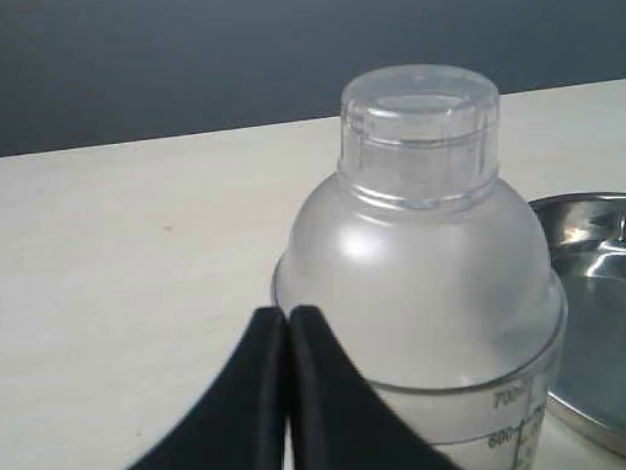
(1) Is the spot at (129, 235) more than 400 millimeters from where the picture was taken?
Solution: Yes
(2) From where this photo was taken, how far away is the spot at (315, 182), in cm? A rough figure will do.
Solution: About 57 centimeters
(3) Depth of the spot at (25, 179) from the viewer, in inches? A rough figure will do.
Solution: About 24 inches
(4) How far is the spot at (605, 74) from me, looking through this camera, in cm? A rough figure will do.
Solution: About 104 centimeters
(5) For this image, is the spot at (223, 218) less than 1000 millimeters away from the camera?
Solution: Yes
